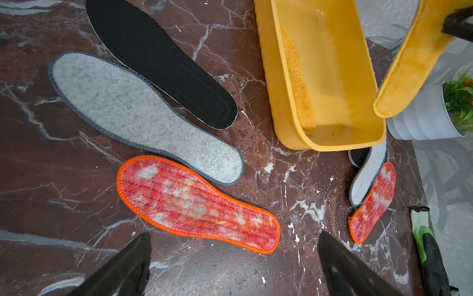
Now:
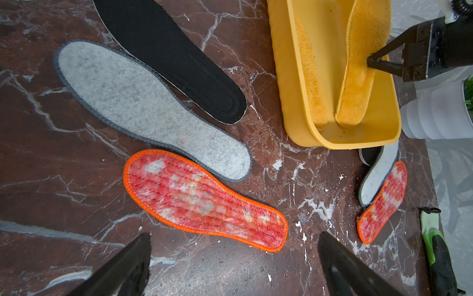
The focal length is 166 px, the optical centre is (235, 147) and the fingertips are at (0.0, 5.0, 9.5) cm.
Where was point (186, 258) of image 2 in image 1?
[180, 262]
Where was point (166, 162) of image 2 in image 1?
[159, 167]
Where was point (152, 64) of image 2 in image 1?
[144, 73]
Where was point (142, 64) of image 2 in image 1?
[135, 74]
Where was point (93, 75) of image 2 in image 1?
[87, 85]
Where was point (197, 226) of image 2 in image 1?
[190, 230]
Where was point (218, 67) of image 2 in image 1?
[209, 75]
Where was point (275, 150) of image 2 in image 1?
[266, 154]
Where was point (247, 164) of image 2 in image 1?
[239, 168]
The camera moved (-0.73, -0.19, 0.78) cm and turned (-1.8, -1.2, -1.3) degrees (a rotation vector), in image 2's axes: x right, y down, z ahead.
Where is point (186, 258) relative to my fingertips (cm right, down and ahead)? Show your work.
Same point in image 1: (180, 262)
Lens distortion: small
Without the rotation = (180, 262) rotated by (1.8, 1.2, 1.3) degrees = (182, 253)
Disparity in y = 253 − 258 = -5 px, too small to triangulate
Depth ≈ 20.5 cm
Right of the camera ≈ -6.0 cm
Down from the camera ≈ 12.9 cm
Offset = (right, down, depth) − fingertips = (-6.0, 12.9, 20.5) − (0.0, 5.0, 9.5) = (-6.0, 7.9, 11.0) cm
Would closing now pinch that exact spot? no
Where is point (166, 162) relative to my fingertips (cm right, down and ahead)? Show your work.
Same point in image 1: (159, 167)
Lens distortion: small
Without the rotation = (159, 167) rotated by (1.8, 1.2, 1.3) degrees = (163, 160)
Disparity in x = 163 − 166 = -3 px, too small to triangulate
Depth ≈ 20.5 cm
Right of the camera ≈ -8.5 cm
Down from the camera ≈ 1.7 cm
Offset = (right, down, depth) − fingertips = (-8.5, 1.7, 20.5) − (0.0, 5.0, 9.5) = (-8.5, -3.3, 11.0) cm
Would closing now pinch that exact spot? no
